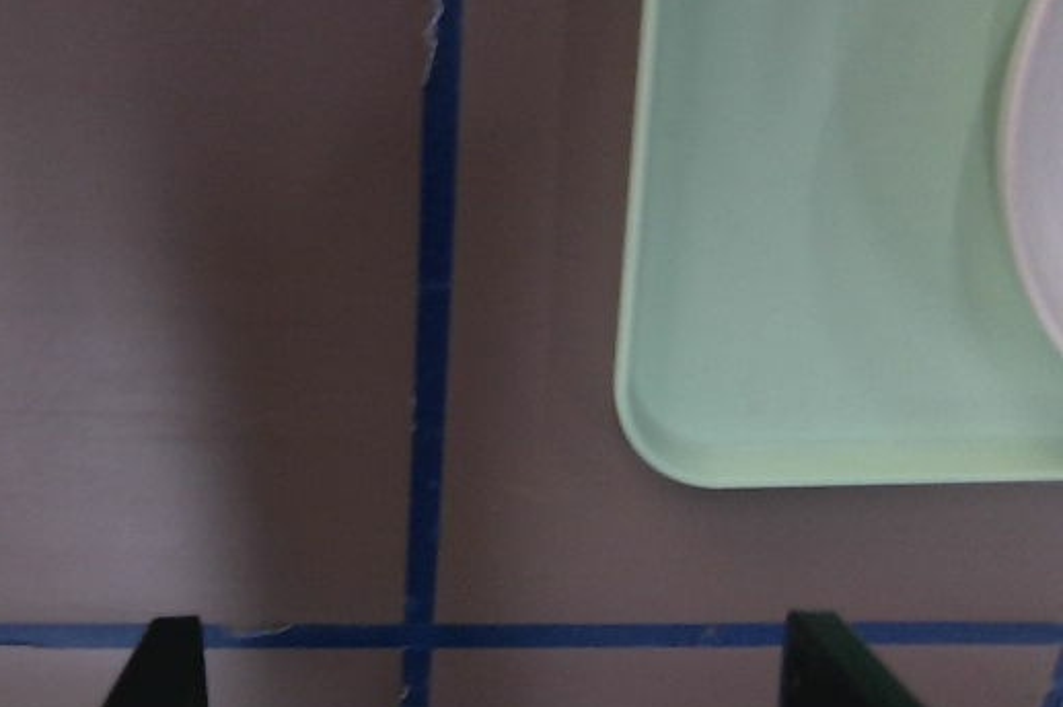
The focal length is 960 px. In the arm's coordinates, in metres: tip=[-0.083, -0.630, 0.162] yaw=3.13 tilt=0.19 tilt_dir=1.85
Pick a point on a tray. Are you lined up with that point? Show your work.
Tray: at (827, 323)
Where the gripper would land: (440, 346)
Gap right in the picture: about 0.121 m
Gap up in the picture: about 0.002 m
Picture right, in the arm's axes = (cos(yaw), sin(yaw)) = (cos(3.13), sin(3.13)) = (-1.000, 0.012)
Picture up, in the arm's axes = (-sin(yaw), cos(yaw)) = (-0.012, -1.000)
Move = gap right * picture right + gap up * picture up = 0.121 * (-1.000, 0.012) + 0.002 * (-0.012, -1.000) = (-0.121, -0.001) m
Target = tip + move = (-0.083, -0.630) + (-0.121, -0.001) = (-0.204, -0.631) m
Length of the move = sqrt((-0.121)^2 + (-0.001)^2) = 0.121 m
Lined up (within 0.02 m)? 0.121 >= 0.02, so no
